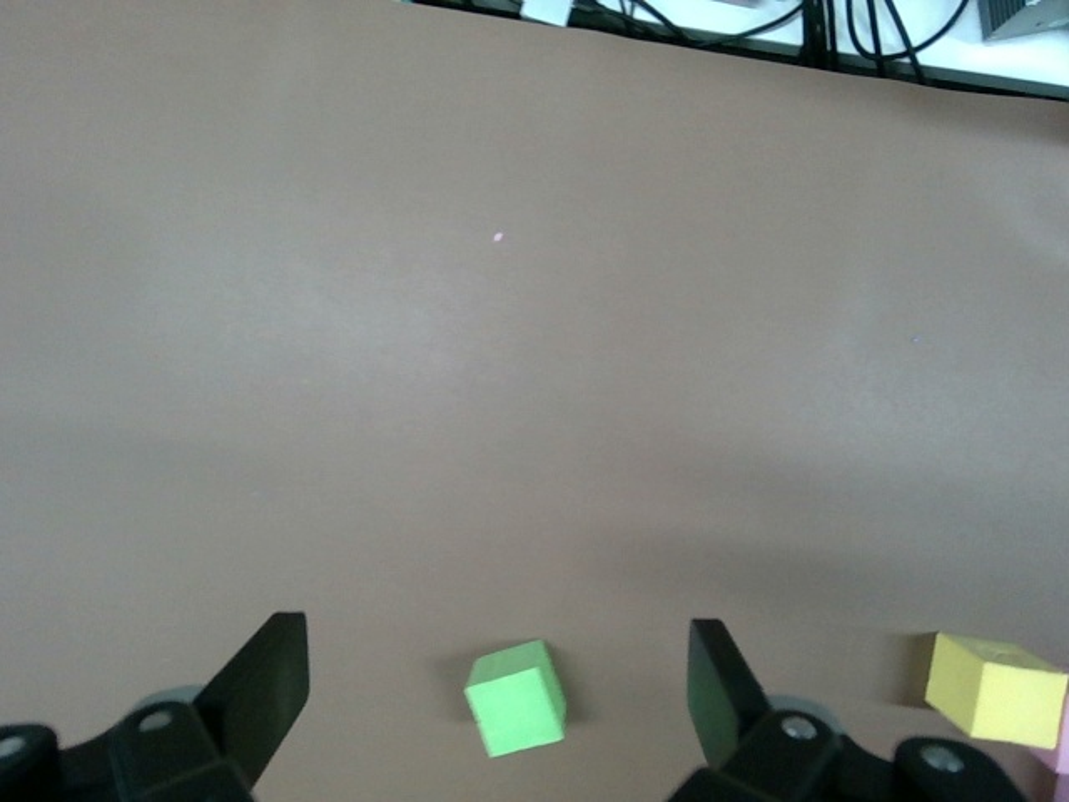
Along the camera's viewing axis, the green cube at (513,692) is 0.50 m out.
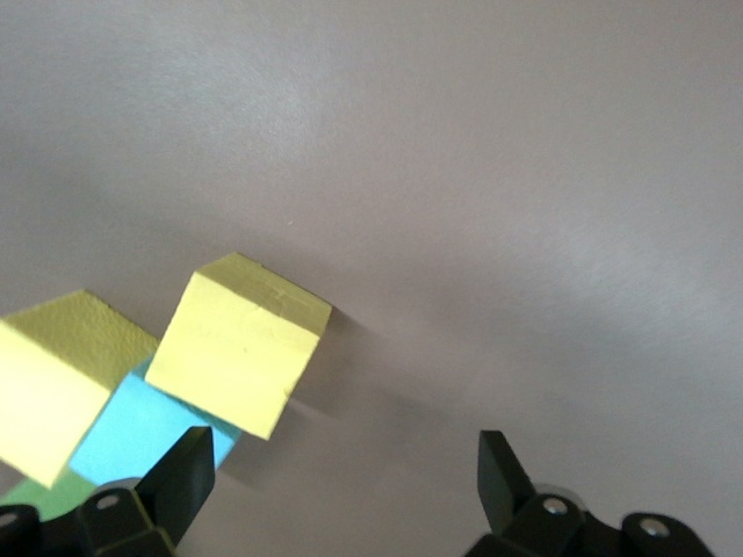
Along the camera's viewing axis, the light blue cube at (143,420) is 0.21 m out.
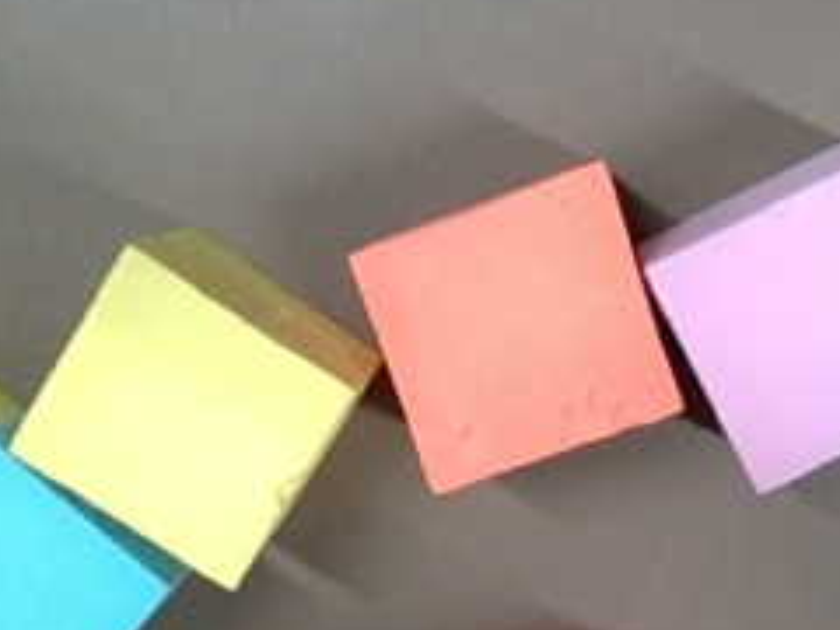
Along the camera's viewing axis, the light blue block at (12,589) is 0.33 m out.
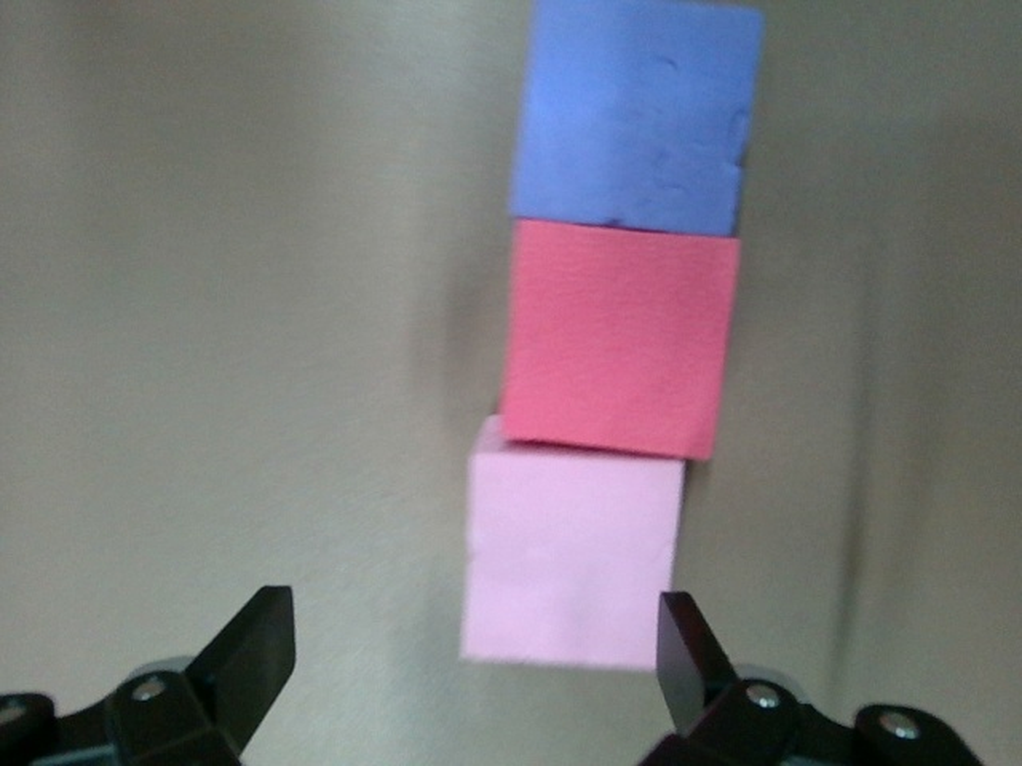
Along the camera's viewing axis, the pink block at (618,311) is 0.17 m out.
